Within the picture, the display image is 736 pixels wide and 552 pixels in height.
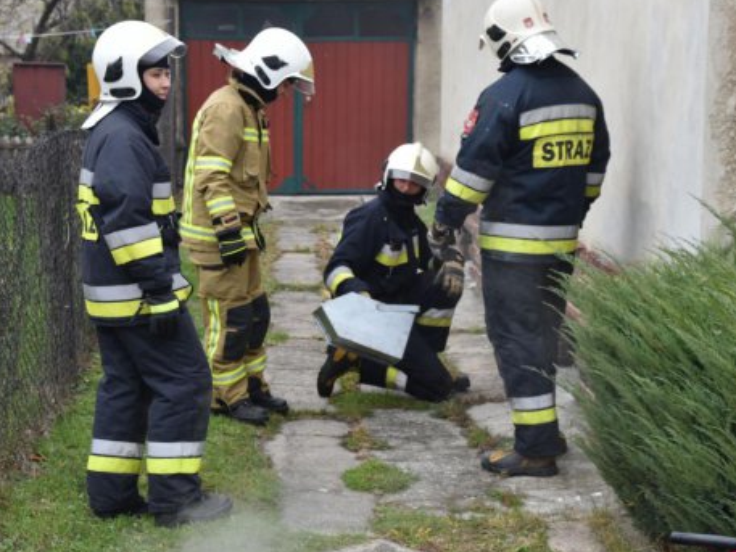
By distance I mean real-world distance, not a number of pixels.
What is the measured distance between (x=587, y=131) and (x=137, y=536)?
2.72 metres

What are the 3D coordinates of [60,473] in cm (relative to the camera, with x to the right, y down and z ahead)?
(-138, 89, 572)

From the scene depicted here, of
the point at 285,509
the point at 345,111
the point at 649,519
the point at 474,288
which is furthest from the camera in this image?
the point at 345,111

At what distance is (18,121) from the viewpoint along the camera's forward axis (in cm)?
1700

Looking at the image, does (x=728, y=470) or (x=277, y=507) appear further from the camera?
(x=277, y=507)

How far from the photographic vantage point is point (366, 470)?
5.92 m

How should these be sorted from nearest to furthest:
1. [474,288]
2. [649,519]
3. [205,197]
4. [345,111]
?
[649,519] < [205,197] < [474,288] < [345,111]

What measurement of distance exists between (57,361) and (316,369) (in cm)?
181

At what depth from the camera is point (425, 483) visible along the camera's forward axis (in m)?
5.83

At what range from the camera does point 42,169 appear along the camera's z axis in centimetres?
667

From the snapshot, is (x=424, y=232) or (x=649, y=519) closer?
(x=649, y=519)

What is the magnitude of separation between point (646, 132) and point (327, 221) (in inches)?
349

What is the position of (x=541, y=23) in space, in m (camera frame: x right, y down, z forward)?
(0.81, -1.18, 6.01)

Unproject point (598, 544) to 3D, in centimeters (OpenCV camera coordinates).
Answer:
(88, 103, 494)

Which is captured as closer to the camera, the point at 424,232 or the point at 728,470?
the point at 728,470

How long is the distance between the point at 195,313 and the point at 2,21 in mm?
15298

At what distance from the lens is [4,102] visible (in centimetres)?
2036

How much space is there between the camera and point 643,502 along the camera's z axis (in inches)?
179

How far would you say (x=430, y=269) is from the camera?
7.23 m

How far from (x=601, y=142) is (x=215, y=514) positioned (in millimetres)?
2505

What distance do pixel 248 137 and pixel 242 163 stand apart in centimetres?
14

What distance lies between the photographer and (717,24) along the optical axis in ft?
18.0

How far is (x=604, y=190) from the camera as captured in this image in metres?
7.48
